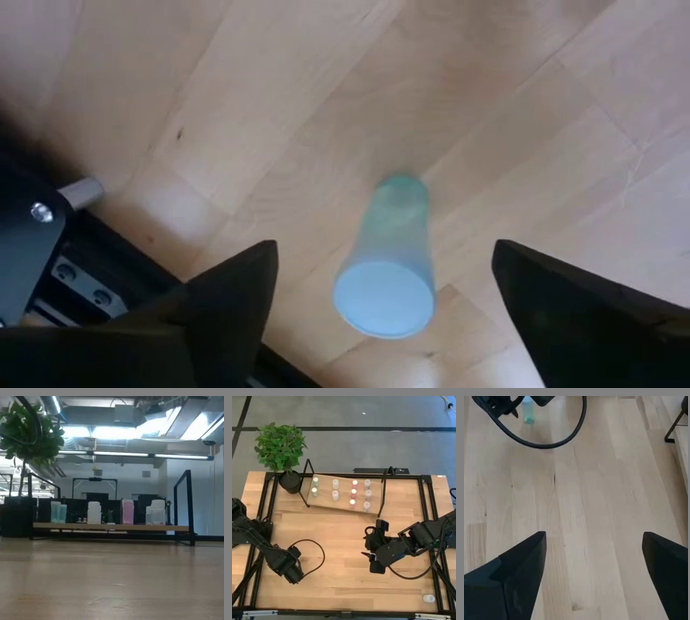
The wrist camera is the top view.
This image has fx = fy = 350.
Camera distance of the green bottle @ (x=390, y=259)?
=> around 8.6 cm
